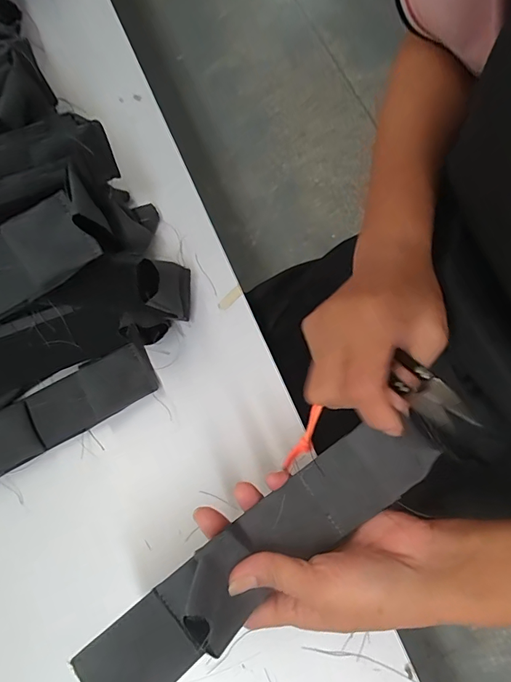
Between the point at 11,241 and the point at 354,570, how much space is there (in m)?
0.31

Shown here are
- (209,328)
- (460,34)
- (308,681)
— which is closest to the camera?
(308,681)

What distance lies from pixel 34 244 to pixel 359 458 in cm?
26.6

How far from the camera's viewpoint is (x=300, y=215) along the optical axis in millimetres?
1436

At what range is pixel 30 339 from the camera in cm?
33.3

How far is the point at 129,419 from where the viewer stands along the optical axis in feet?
1.14

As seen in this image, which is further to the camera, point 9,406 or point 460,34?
point 9,406

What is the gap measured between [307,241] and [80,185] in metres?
1.10

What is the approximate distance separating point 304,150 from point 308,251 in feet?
1.25

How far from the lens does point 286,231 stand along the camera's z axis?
4.570 ft

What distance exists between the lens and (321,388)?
210 mm

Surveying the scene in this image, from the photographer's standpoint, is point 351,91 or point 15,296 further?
point 351,91

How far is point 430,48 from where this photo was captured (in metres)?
0.31

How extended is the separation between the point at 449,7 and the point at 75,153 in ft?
0.81

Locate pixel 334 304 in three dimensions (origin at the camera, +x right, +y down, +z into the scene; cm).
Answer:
(4.1, -1.6, 22.4)

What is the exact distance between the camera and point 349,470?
232mm

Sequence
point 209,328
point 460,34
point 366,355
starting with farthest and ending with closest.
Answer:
1. point 209,328
2. point 460,34
3. point 366,355

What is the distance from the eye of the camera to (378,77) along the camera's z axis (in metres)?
1.69

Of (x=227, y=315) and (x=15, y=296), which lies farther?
(x=227, y=315)

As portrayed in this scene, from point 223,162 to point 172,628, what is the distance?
142.7cm

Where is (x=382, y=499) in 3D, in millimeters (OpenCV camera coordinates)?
(70, 87, 222)

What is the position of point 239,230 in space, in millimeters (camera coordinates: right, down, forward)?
(-45, -323, 1398)

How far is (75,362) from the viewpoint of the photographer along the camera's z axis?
348 millimetres
